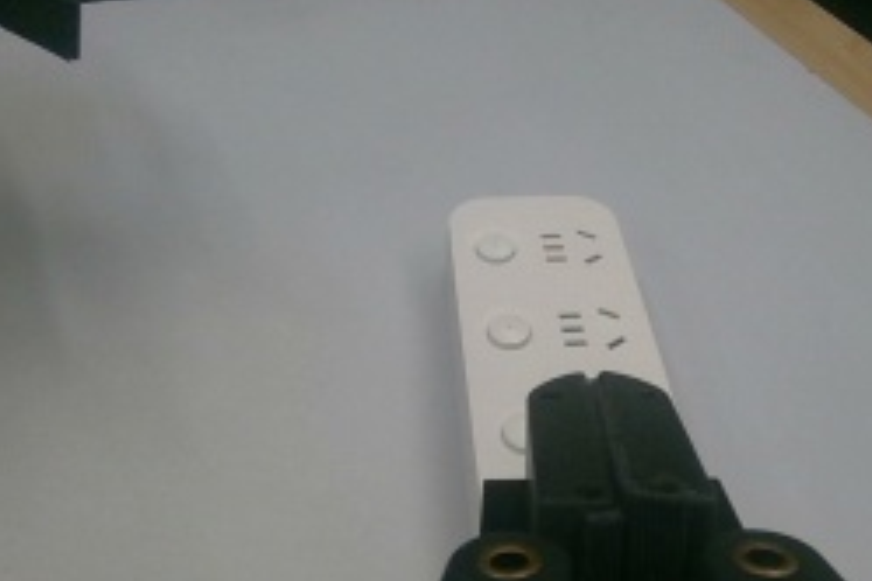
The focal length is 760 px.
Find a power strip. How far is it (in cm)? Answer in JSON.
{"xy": [555, 320], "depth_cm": 26.4}
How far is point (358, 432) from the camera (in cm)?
26.9
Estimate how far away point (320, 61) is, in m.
0.41
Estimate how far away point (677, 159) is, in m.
0.38
